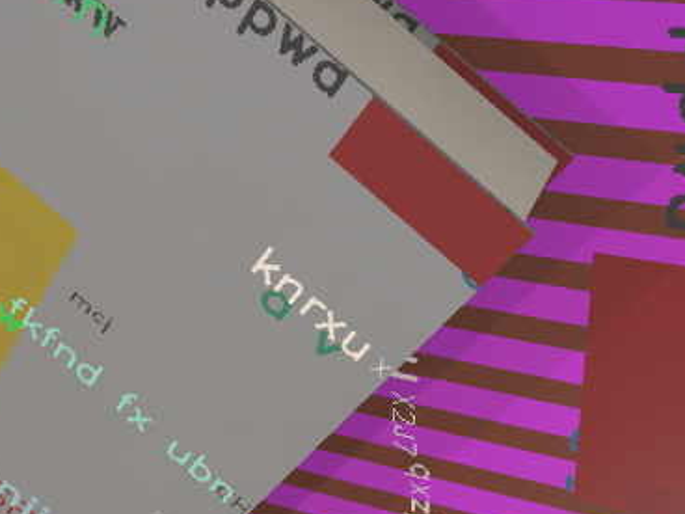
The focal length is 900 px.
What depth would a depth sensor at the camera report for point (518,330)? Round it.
Around 15cm.
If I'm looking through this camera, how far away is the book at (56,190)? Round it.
Around 14cm.
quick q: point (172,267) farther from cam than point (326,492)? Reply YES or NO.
NO.
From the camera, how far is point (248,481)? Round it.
Around 15cm.
